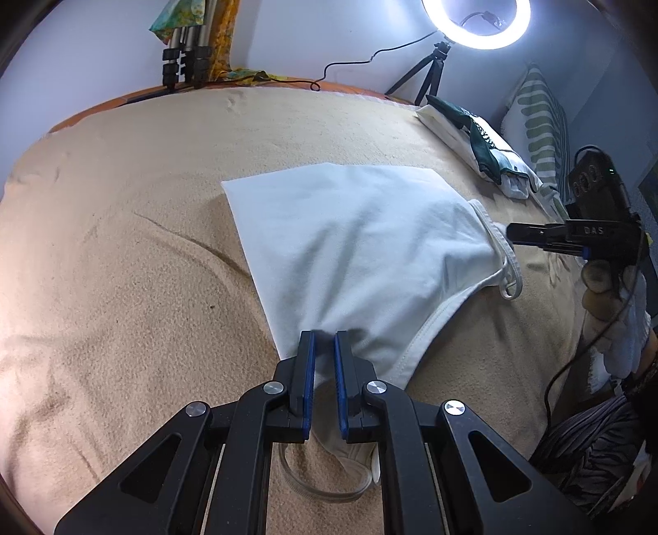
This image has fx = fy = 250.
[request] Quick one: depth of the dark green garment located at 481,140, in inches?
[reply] 11.9 in, roughly.
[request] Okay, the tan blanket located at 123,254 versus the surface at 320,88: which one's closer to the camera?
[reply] Should be the tan blanket located at 123,254.
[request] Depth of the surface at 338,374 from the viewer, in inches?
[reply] About 3.4 in.
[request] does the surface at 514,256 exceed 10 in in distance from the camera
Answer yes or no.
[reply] No.
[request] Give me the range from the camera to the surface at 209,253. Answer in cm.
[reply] It's 14.2 cm away.
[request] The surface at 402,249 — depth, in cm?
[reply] That's 15.7 cm.
